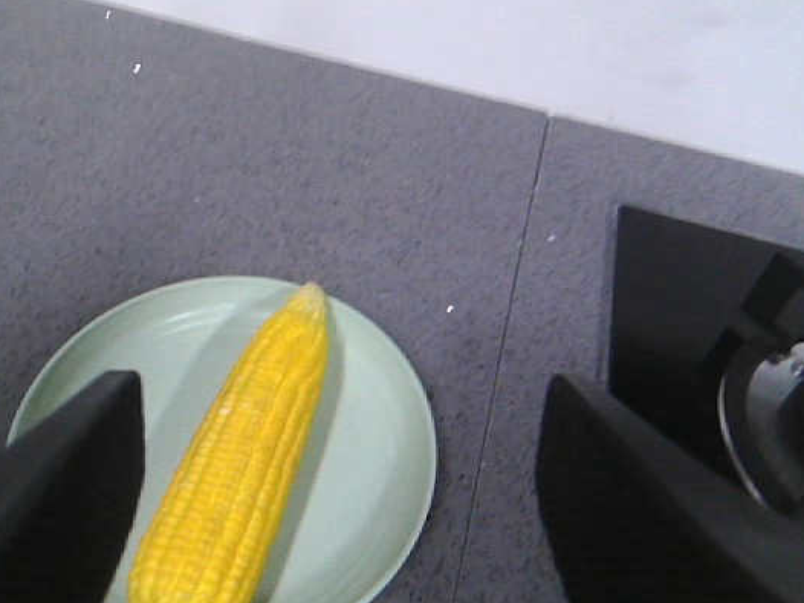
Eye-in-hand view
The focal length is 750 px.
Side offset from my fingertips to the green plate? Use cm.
Right 0.8 cm.

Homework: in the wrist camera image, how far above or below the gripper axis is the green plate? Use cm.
Down 16.8 cm.

